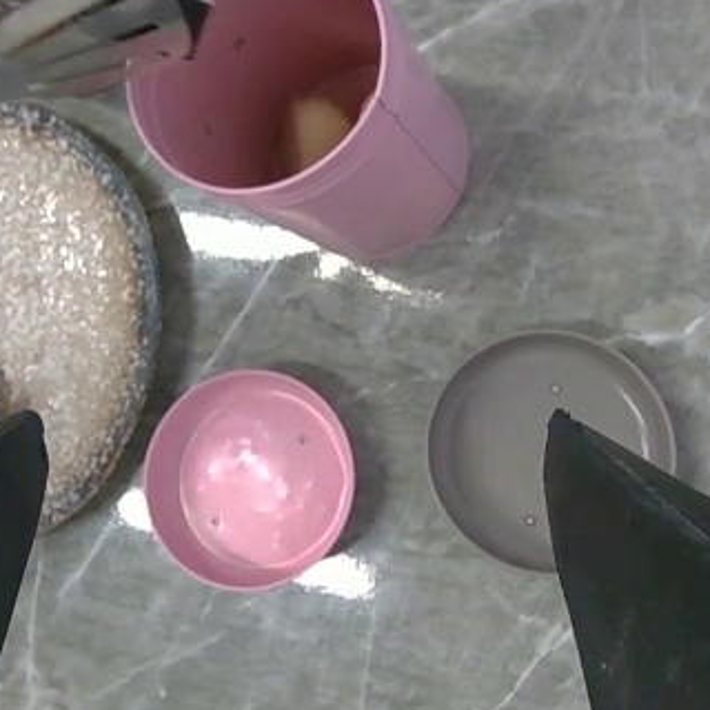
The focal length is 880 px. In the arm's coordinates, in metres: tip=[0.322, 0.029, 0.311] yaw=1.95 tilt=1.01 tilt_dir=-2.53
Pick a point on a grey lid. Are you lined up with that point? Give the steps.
Grey lid: pixel (493, 409)
Going straight down, the gripper lands at: (524, 419)
Error right in the picture ≈ -0.014 m
Error up in the picture ≈ 0.005 m
Picture right, in the arm's axes = (cos(yaw), sin(yaw)) = (cos(1.95), sin(1.95)) = (-0.370, 0.929)
Picture up, in the arm's axes = (-sin(yaw), cos(yaw)) = (-0.929, -0.370)
Move = error right · picture right + error up · picture up = -0.014 · (-0.370, 0.929) + 0.005 · (-0.929, -0.370) = (0.001, -0.015) m
Target = tip + move = (0.322, 0.029) + (0.001, -0.015) = (0.323, 0.014) m
Distance to move = √(0.001² + (-0.015)²) = 0.015 m
Lined up (within 0.02 m)? 0.015 < 0.02, so yes
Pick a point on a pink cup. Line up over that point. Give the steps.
Pink cup: pixel (300, 25)
Going straight down, the gripper lands at: (524, 419)
Error right in the picture ≈ -0.088 m
Error up in the picture ≈ 0.181 m
Picture right, in the arm's axes = (cos(yaw), sin(yaw)) = (cos(1.95), sin(1.95)) = (-0.370, 0.929)
Picture up, in the arm's axes = (-sin(yaw), cos(yaw)) = (-0.929, -0.370)
Move = error right · picture right + error up · picture up = -0.088 · (-0.370, 0.929) + 0.181 · (-0.929, -0.370) = (-0.136, -0.149) m
Target = tip + move = (0.322, 0.029) + (-0.136, -0.149) = (0.186, -0.120) m
Distance to move = √((-0.136)² + (-0.149)²) = 0.202 m
Already lined up (within 0.02 m)? 0.202 ≥ 0.02, so no
